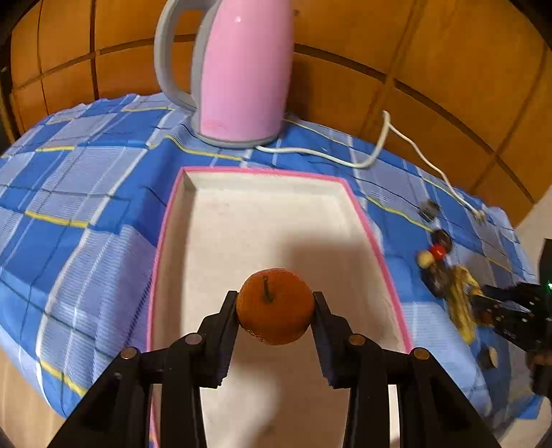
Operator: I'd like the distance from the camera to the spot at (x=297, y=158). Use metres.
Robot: 0.310 metres
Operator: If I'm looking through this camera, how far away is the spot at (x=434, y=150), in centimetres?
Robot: 42.3 centimetres
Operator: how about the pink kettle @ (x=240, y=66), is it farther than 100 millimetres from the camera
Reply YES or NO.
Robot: YES
